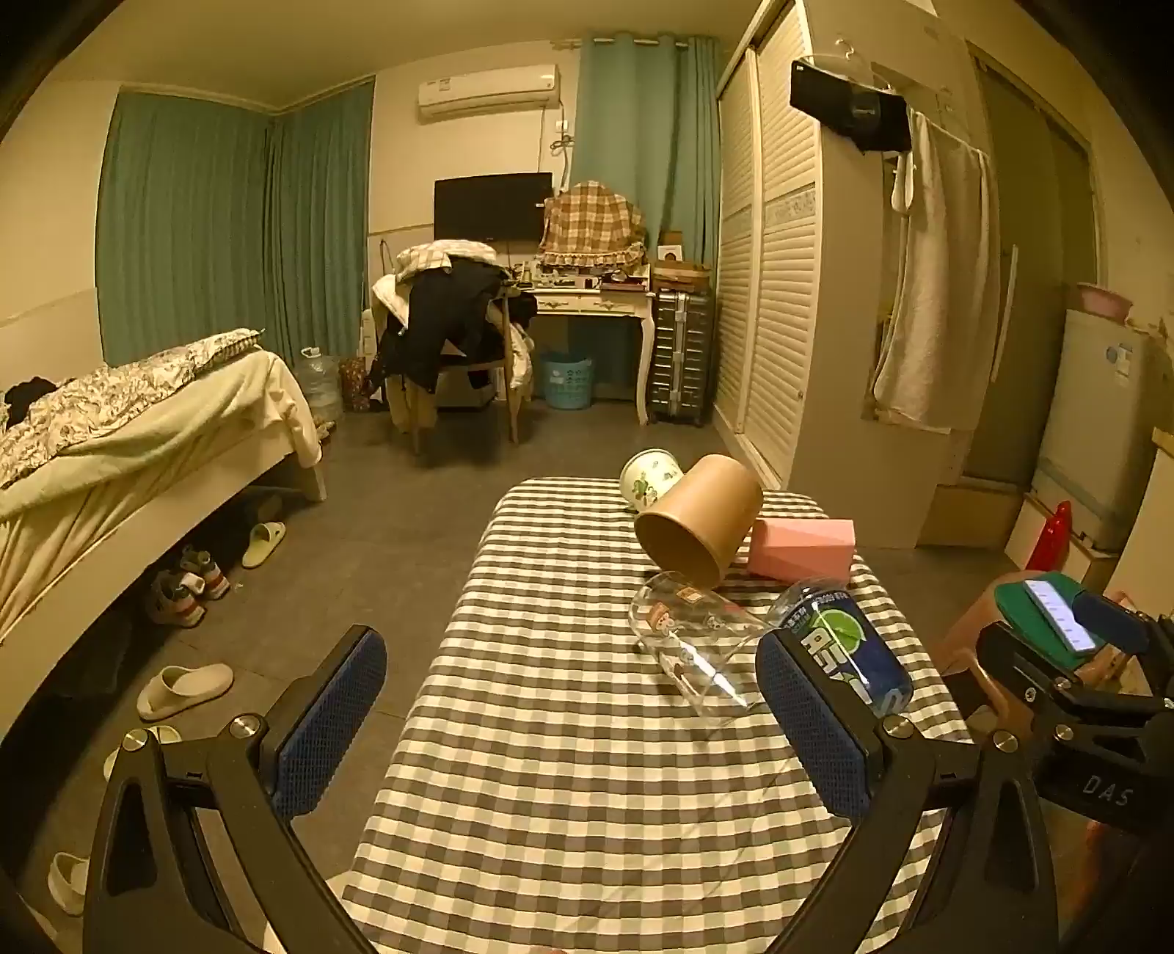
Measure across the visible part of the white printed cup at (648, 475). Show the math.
Real size ≈ 6.8 cm
Edges: (624, 497), (672, 454)
Size in the image = √((672 − 624)² + (497 − 454)²) = 64 px
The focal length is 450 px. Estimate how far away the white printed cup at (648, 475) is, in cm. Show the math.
Distance = focal length × real size / size in the image = 450 × 6.8 / 64 = 47.8 cm
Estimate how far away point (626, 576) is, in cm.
39.5
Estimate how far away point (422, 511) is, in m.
1.518
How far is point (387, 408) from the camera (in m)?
2.532
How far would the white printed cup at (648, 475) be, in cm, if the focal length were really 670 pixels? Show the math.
Distance = focal length × real size / size in the image = 670 × 6.8 / 64 = 71.2 cm
